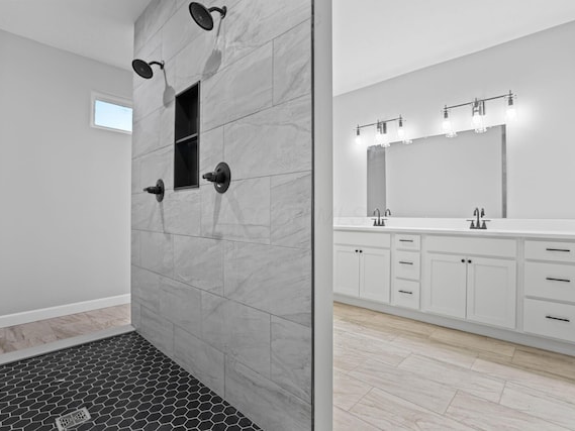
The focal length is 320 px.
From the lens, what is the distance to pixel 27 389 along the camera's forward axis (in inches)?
69.6

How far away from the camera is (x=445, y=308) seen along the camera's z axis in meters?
2.78

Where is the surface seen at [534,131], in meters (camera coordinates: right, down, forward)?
(2.20, -0.75, 2.79)

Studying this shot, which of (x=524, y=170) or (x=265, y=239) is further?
(x=524, y=170)

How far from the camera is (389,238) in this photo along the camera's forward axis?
3185mm

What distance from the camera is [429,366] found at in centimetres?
207

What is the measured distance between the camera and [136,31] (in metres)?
2.78

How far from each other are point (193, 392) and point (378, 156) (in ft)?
10.4

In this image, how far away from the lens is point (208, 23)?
5.49 ft

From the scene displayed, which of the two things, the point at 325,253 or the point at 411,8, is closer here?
the point at 325,253

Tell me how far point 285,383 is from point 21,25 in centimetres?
369

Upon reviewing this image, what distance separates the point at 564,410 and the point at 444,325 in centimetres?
126

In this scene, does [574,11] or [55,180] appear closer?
[574,11]

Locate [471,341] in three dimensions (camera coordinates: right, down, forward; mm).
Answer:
(1459, 1000, 2508)

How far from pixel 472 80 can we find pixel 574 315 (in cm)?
229

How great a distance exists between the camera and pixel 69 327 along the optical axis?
3.01 meters

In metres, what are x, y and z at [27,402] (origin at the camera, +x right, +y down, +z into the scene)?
(-1.27, 0.92, 1.65)

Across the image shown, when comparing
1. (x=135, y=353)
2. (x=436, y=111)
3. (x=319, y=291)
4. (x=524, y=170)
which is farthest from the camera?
(x=436, y=111)

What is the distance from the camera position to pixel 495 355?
224 centimetres

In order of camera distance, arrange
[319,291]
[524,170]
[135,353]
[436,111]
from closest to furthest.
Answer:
[319,291] → [135,353] → [524,170] → [436,111]

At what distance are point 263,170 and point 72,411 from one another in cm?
145

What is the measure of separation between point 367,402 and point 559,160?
2562 mm

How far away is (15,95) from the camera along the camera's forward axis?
311 centimetres
